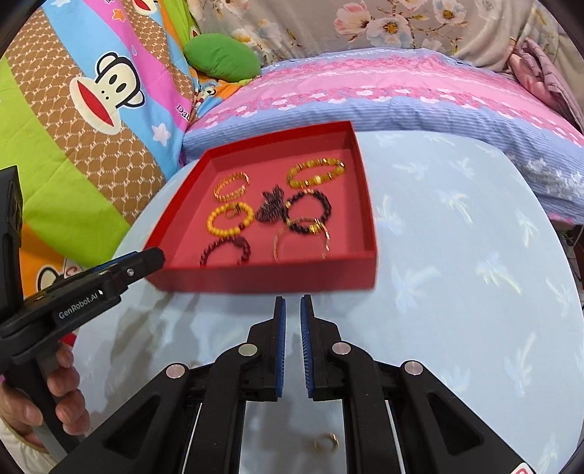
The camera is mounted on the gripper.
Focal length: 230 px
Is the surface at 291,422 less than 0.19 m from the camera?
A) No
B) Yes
B
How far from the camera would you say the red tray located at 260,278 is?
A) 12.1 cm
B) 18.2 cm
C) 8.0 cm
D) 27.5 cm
B
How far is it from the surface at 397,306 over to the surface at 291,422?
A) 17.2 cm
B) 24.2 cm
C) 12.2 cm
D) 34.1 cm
C
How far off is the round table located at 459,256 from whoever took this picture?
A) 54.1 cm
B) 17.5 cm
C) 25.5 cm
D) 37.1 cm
B
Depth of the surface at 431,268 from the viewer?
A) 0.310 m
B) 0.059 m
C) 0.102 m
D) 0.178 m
D
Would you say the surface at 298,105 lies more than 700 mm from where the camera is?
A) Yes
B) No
B
